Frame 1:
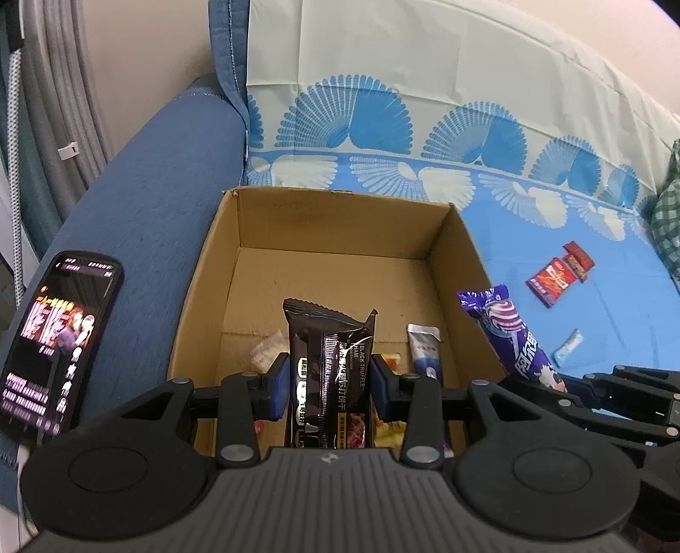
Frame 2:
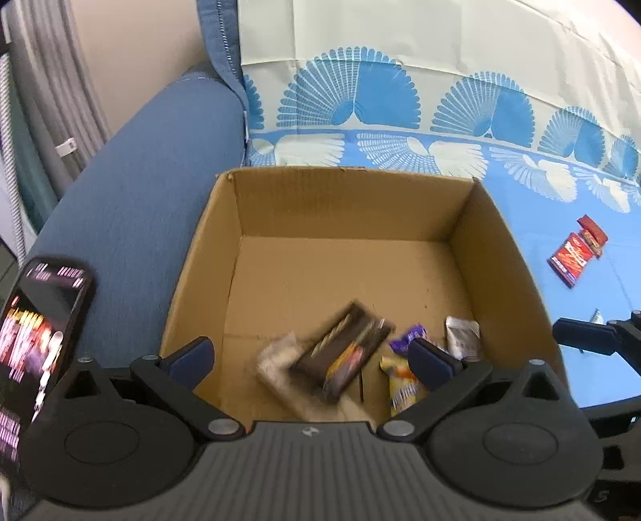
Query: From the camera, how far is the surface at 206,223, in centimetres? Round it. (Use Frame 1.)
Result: 33 cm
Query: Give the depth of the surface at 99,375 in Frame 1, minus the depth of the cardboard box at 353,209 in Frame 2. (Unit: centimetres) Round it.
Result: -16 cm
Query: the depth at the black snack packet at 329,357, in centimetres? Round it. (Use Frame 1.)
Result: 15 cm
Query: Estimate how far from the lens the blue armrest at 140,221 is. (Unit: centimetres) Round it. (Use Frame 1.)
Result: 27 cm
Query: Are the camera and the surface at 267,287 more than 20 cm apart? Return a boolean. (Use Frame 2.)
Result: true
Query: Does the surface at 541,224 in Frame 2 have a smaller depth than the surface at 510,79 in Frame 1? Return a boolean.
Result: true
